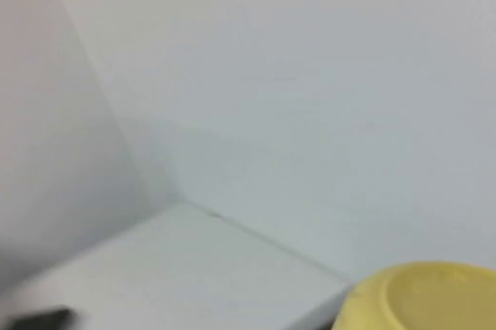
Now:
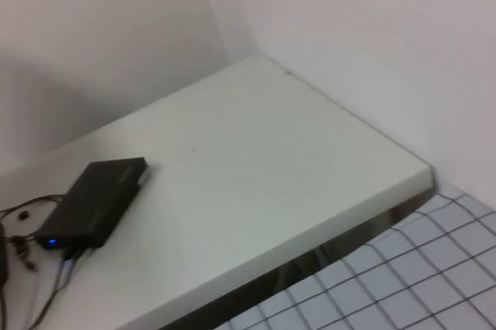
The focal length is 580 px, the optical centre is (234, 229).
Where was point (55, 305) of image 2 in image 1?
out of view
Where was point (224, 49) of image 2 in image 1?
[147, 200]
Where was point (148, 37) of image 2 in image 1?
[72, 192]
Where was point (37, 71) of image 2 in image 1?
out of view
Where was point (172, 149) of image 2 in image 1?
[97, 296]
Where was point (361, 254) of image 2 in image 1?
out of view
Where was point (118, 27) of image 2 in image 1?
[41, 184]
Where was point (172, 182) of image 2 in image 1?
[97, 329]
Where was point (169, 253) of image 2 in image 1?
out of view
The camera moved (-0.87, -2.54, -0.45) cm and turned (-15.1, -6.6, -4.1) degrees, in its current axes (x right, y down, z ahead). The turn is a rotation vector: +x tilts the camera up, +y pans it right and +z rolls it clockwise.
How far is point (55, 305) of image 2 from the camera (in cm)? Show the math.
In image 1: out of view, so can't triangulate
Depth ~ 80.9 cm
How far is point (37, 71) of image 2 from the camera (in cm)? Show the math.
In image 1: out of view, so can't triangulate
Depth ~ 115.8 cm
